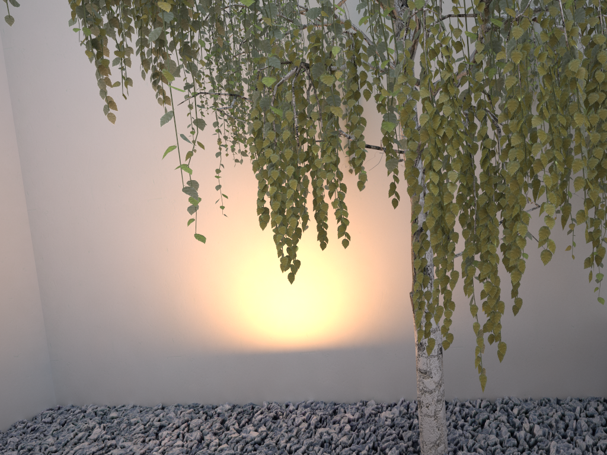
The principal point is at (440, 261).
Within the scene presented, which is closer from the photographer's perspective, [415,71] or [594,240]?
[594,240]

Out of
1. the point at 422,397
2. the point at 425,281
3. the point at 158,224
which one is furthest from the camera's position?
the point at 158,224

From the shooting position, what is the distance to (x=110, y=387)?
287 cm

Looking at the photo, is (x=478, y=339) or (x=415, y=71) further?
(x=415, y=71)

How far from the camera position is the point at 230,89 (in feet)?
5.08

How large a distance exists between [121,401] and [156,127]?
157 cm

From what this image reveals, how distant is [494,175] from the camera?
117 cm

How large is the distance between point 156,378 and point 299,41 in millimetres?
1989

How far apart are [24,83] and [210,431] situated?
2.18 metres

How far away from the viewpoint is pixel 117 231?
2.74 metres

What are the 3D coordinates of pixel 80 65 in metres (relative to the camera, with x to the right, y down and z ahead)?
(-1.96, -1.05, 2.66)

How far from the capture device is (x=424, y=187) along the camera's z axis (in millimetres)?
1087

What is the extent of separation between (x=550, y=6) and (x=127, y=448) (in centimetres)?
252

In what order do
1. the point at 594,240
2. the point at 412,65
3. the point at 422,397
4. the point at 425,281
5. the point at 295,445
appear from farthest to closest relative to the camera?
the point at 295,445, the point at 422,397, the point at 425,281, the point at 594,240, the point at 412,65

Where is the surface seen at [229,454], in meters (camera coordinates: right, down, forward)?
(-0.90, 0.83, 2.14)

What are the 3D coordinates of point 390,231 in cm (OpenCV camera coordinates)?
(-27, -15, 251)

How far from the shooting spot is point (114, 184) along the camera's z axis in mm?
2714

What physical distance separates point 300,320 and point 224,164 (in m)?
0.91

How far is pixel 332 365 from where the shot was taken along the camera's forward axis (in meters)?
2.65

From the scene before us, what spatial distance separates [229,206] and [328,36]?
100 centimetres

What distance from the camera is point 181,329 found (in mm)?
2755

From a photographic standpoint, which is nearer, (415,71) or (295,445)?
(295,445)

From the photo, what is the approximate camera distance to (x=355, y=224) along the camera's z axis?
253 centimetres
